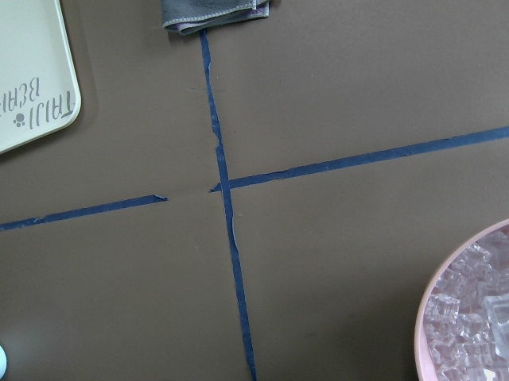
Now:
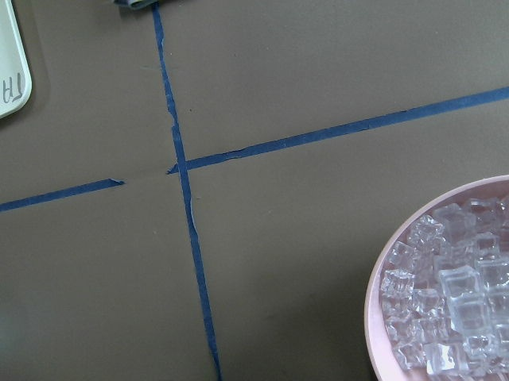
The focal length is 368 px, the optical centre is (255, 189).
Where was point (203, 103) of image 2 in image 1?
[247, 125]
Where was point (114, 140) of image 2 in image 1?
[160, 158]
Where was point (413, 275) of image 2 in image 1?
[458, 300]
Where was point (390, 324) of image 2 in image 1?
[434, 347]
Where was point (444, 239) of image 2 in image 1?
[490, 266]
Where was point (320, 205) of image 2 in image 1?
[361, 227]
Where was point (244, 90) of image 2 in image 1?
[288, 114]
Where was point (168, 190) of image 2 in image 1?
[210, 208]
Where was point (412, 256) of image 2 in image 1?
[458, 282]
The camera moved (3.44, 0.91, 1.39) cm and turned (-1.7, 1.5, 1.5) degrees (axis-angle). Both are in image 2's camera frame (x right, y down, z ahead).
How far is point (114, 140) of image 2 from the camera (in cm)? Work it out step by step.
In image 1: (160, 158)
Lens distortion: small
Without the rotation = (160, 158) rotated by (1.7, -1.5, -1.5) degrees = (148, 149)
Parallax in x = 148 - 114 = 34 px
Pixels from centre = 148 - 255 = -107 px
Depth = (focal length * move right - pixels from centre * move ahead) / parallax = (368 * 3.44 - (-107) * 1.39) / 34 = (1265.92 - (-148.73)) / 34 = 1414.65 / 34 = 41.6 cm
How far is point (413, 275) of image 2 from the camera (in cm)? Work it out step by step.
In image 1: (458, 300)
Lens distortion: small
Without the rotation = (458, 300) rotated by (1.7, -1.5, -1.5) degrees = (447, 282)
Parallax in x = 447 - 413 = 34 px
Pixels from centre = 447 - 255 = 192 px
Depth = (focal length * move right - pixels from centre * move ahead) / parallax = (368 * 3.44 - 192 * 1.39) / 34 = (1265.92 - 266.88) / 34 = 999.04 / 34 = 29.4 cm
